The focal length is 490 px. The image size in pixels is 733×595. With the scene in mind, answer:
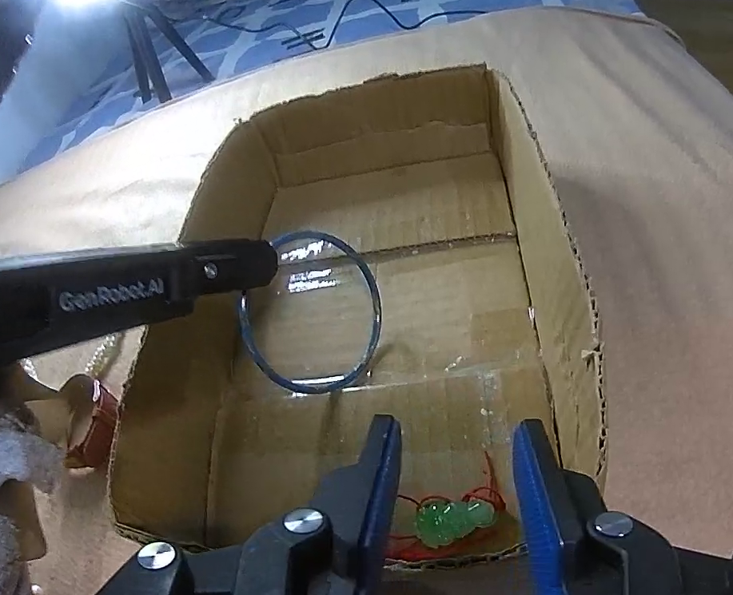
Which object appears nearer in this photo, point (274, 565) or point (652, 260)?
point (274, 565)

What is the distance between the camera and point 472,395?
7.97 inches

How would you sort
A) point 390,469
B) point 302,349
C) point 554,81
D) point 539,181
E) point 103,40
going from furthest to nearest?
point 103,40 → point 554,81 → point 302,349 → point 539,181 → point 390,469

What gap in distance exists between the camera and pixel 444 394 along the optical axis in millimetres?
207

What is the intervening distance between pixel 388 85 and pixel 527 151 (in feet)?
0.368

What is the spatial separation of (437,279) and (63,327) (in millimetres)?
191

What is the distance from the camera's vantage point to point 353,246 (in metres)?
0.281

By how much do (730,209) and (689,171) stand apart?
4.1 cm

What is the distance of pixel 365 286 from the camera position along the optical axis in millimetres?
260

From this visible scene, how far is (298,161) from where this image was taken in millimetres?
327

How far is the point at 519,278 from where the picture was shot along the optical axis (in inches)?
9.30

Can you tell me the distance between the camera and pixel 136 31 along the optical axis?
50.1 centimetres

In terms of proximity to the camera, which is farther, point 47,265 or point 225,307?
point 225,307

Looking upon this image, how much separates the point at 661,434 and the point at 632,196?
150mm

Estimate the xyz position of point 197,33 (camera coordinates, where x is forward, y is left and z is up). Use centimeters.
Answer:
(81.5, 34.6, 50.2)

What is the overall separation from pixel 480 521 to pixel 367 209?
195 millimetres

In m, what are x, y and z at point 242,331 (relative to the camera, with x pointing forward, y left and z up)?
(0.261, 0.068, -0.018)

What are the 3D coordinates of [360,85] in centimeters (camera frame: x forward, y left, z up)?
(28.8, 0.7, 13.2)

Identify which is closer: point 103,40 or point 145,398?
point 145,398

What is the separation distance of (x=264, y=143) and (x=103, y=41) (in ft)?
3.197

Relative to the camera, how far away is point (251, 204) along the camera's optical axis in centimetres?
30.3

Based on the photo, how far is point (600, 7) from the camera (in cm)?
47.2

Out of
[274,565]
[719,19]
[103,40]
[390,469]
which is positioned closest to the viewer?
[274,565]
